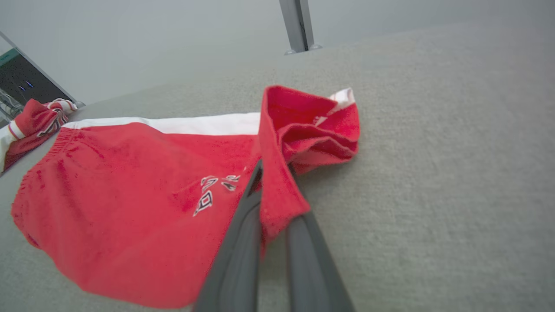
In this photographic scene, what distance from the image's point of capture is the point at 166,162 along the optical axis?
0.18m

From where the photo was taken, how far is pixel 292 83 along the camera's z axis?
0.24 meters

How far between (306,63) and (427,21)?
403mm

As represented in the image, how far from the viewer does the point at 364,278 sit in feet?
0.34

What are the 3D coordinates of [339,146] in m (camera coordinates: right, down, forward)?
(0.041, -0.005, 0.134)

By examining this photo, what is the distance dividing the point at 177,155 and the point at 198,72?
0.58 metres

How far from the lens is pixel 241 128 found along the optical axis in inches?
7.58

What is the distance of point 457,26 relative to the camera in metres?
0.23

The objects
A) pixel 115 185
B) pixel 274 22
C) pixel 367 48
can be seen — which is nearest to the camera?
pixel 115 185

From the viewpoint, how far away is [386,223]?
117 mm

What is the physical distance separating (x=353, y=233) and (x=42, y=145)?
521 millimetres

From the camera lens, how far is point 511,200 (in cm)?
10.6

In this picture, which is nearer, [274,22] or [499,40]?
[499,40]

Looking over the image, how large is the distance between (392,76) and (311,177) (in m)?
0.13

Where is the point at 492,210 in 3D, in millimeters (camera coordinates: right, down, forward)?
(115, 30, 106)

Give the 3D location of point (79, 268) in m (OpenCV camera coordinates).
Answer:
(-0.136, 0.080, 0.140)

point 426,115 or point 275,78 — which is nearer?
point 426,115

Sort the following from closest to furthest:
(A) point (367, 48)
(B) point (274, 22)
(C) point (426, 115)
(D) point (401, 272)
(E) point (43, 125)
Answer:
(D) point (401, 272), (C) point (426, 115), (A) point (367, 48), (E) point (43, 125), (B) point (274, 22)

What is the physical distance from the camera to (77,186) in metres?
0.19

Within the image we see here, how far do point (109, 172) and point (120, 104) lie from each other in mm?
238

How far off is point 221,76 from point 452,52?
11.08 inches

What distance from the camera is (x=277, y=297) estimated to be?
110mm

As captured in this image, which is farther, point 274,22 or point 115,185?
point 274,22
